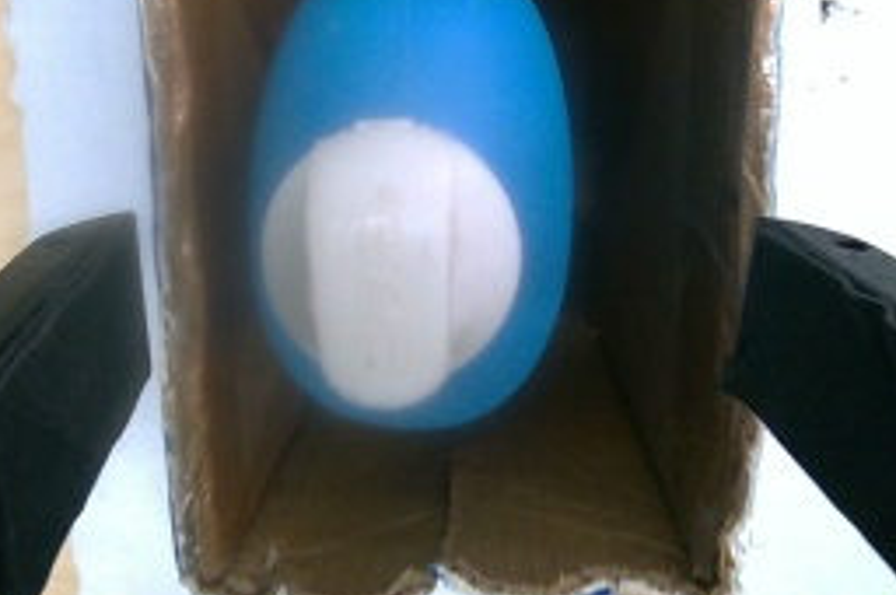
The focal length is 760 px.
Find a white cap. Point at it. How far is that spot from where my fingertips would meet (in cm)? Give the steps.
Where the fingertips would meet: at (429, 250), depth ≈ 11.4 cm
White cap: at (393, 243), depth ≈ 11.9 cm
Forward = object depth - fingertip depth = 11.9 - 11.4 = 0.5 cm
Right of the fingertips ≈ -0.5 cm
Down from the fingertips ≈ -0.1 cm
Distance = sqrt(forward^2 + right^2 + down^2) = sqrt(0.5^2 + (-0.5)^2 + (-0.1)^2) = 0.7 cm
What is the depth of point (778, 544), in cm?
28.4
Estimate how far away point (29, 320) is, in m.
0.074
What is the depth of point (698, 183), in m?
0.136
